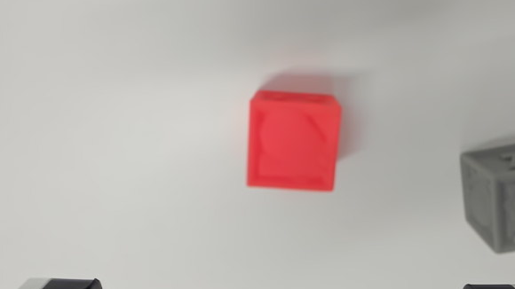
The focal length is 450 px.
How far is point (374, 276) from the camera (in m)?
0.355
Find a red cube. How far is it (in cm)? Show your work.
Pixel: (295, 127)
Endpoints: (250, 137), (337, 143)
Span in the image = sqrt((337 - 250)^2 + (143 - 137)^2) = 87 px
True span: about 5.3 cm
Distance from the camera = focal length * true span / span in the image = 450 * 5.3 / 87 = 27.4 cm
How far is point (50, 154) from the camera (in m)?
0.328
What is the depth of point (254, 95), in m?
0.302
